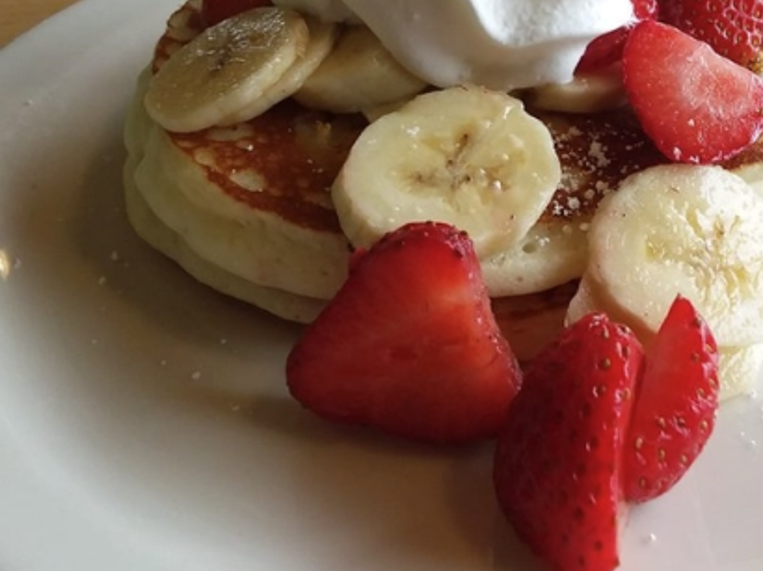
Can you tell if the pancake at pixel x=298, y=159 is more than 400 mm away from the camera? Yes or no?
No

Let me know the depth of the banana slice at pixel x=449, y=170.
298 mm

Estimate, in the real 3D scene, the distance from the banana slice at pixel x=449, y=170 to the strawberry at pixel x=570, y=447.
57 mm

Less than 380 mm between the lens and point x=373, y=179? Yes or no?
Yes

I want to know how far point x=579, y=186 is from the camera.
308 mm

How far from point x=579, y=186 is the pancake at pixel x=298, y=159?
48 mm

